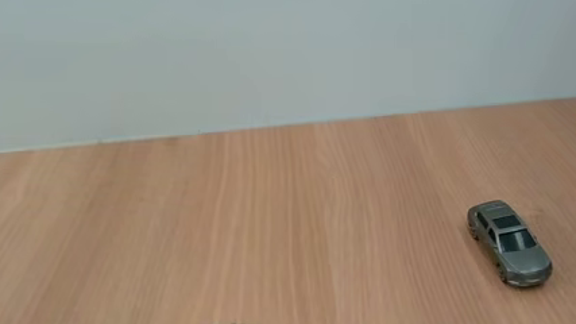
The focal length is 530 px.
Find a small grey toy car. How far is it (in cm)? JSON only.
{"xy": [524, 266], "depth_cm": 28.7}
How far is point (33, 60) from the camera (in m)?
0.45
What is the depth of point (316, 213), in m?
0.37
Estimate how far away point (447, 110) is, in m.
0.48
